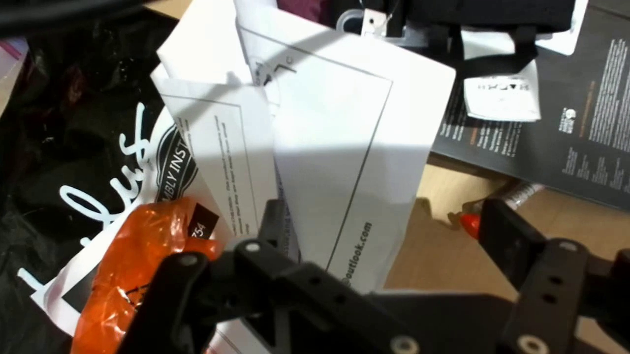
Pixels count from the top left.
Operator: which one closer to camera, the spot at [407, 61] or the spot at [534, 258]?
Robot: spot at [534, 258]
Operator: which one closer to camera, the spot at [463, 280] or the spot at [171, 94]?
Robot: spot at [171, 94]
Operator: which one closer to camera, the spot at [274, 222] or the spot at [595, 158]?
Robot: spot at [274, 222]
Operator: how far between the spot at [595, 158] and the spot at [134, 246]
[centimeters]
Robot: 28.1
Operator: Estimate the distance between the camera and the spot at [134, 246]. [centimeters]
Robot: 23.4
